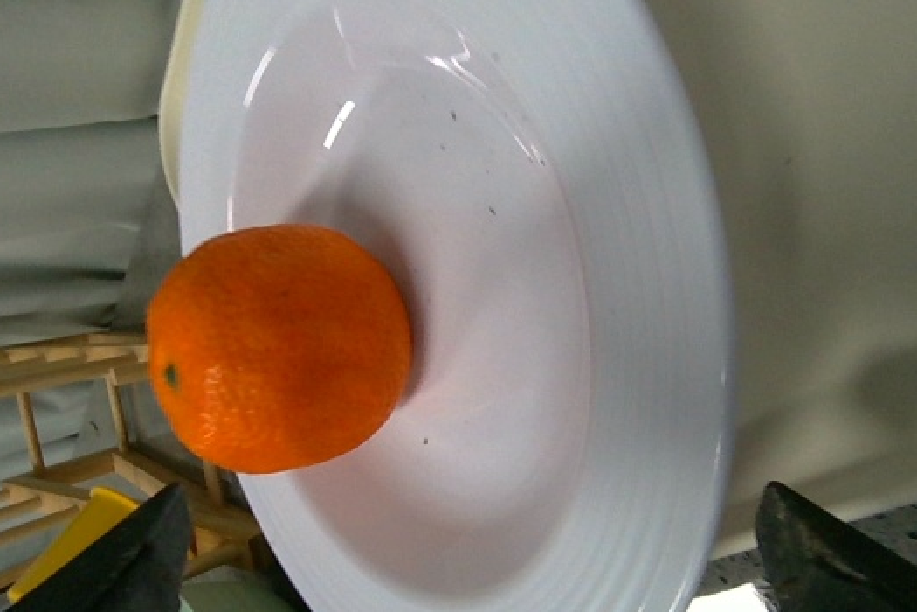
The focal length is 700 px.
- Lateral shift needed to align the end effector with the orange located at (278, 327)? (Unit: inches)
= left by 1.6
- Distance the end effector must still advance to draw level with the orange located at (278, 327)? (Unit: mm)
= 84
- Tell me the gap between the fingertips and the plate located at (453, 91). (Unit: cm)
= 11.6
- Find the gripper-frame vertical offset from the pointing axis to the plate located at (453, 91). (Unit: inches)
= up by 1.4
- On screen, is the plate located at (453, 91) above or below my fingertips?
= above
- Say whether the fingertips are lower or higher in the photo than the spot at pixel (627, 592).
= higher
